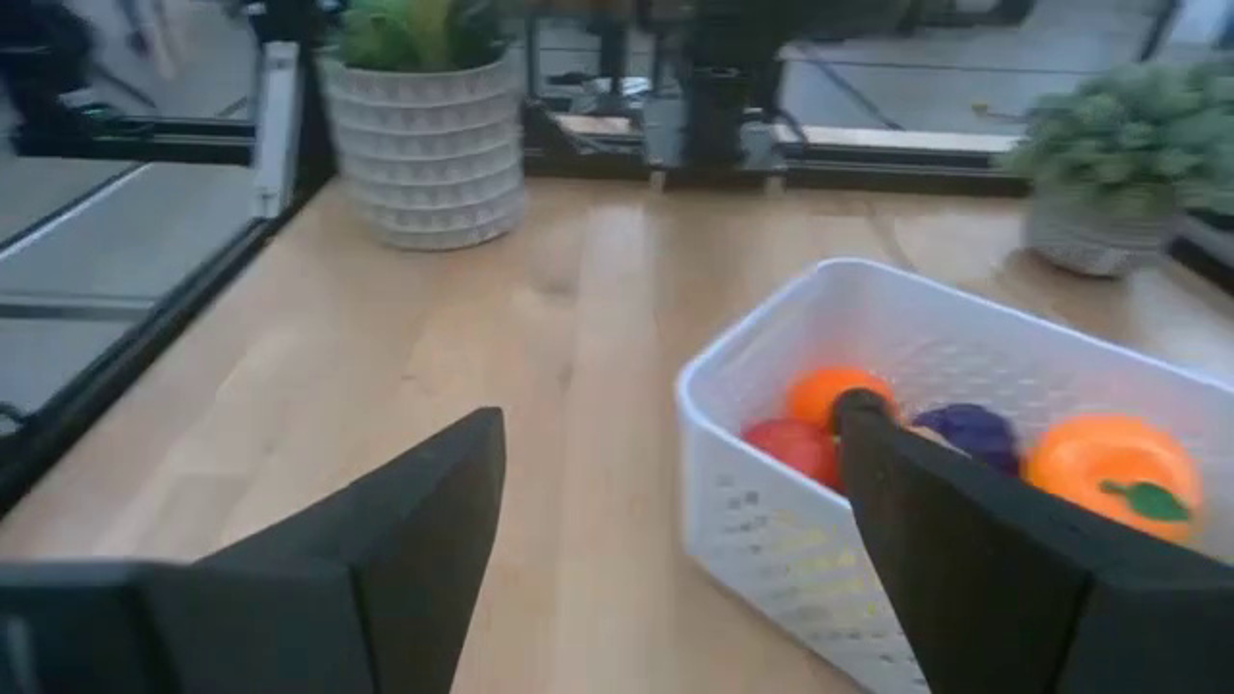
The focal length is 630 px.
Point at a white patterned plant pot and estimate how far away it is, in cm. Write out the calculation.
Position in the image: (421, 124)
Edge pixels: (339, 154), (520, 144)
Span in the image = √((520 − 339)² + (154 − 144)²) = 181 px
Real span ≈ 12.8 cm
Depth = focal length × real span / span in the image = 630 × 12.8 / 181 = 44.6 cm
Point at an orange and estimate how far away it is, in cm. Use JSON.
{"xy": [1107, 461], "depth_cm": 22.5}
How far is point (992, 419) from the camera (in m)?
0.264
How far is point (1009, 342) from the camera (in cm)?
27.4
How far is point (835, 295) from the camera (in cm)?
30.9
